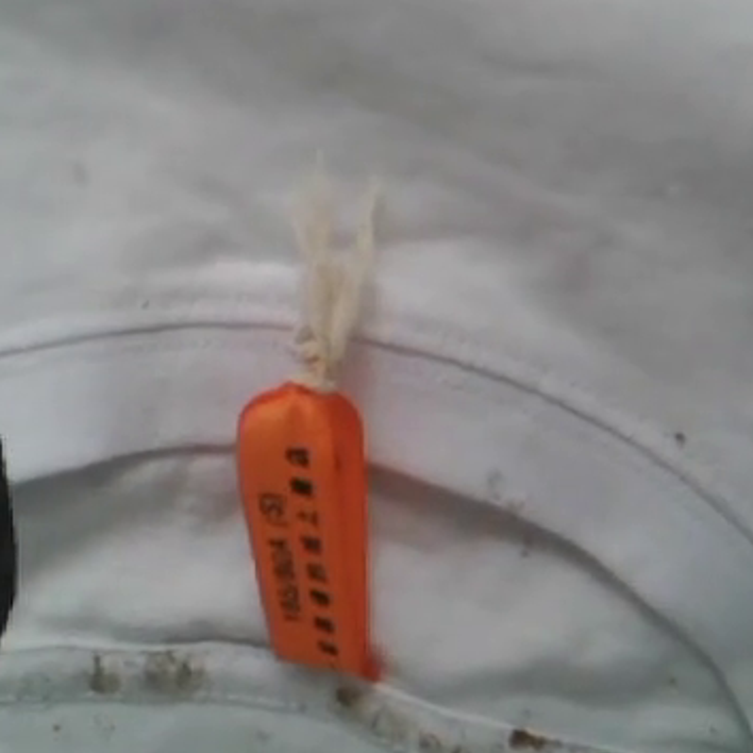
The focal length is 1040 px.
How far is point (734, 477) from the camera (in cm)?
14.8
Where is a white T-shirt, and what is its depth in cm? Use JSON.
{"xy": [724, 109], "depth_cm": 13.6}
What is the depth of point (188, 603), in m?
0.159
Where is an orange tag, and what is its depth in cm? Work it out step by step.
Pixel: (303, 449)
Opposite edges: (252, 536), (367, 529)
Apparent size = sqrt((367 - 252)^2 + (536 - 529)^2) = 115 px
True size: about 1.5 cm
Depth = focal length * true size / apparent size = 1040 * 1.5 / 115 = 13.6 cm
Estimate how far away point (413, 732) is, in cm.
16.1
